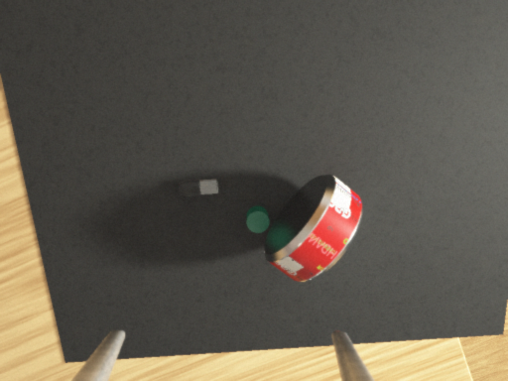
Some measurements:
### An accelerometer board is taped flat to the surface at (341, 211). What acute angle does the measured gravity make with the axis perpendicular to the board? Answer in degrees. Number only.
40

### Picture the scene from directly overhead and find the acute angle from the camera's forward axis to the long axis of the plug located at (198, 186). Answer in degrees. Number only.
90

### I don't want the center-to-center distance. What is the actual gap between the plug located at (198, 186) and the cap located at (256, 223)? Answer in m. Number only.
0.033

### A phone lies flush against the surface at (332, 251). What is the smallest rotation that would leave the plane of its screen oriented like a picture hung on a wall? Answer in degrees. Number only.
87

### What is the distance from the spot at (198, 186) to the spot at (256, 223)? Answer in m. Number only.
0.060

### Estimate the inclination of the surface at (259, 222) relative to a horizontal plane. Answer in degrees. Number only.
0

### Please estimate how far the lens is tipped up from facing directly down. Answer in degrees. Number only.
14

